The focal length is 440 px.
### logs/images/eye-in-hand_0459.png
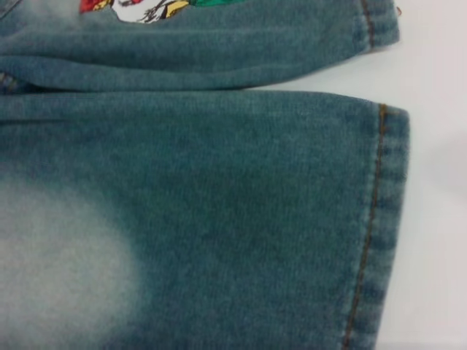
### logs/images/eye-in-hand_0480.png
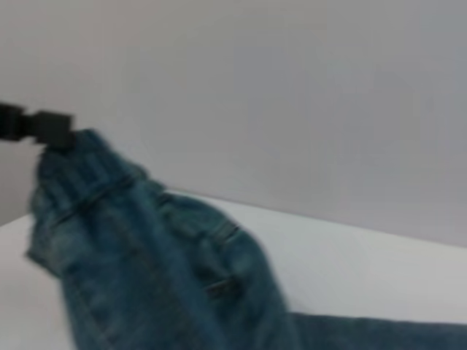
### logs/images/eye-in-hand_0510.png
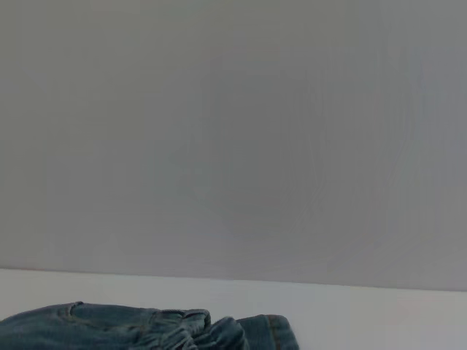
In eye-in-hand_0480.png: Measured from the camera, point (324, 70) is 38.6 centimeters away.
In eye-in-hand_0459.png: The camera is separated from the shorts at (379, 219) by 22.1 centimeters.
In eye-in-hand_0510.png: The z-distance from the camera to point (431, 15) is 36.6 centimeters.
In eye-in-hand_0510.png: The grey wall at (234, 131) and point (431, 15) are 20.7 centimeters apart.
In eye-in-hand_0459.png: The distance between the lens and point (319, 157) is 23.7 centimeters.
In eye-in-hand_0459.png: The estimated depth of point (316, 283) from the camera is 21.9 centimeters.
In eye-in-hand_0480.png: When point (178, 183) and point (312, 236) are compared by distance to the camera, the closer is point (312, 236).
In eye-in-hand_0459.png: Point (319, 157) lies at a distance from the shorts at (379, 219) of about 4.4 centimeters.
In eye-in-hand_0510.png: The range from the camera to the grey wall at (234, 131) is 46.2 centimeters.
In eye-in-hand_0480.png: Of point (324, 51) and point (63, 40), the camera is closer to point (324, 51).
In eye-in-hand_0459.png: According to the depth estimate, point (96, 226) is 25.5 centimeters from the camera.
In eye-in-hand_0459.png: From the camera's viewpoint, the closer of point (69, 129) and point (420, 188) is point (420, 188).
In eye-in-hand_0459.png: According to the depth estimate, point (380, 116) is 23.5 centimeters from the camera.
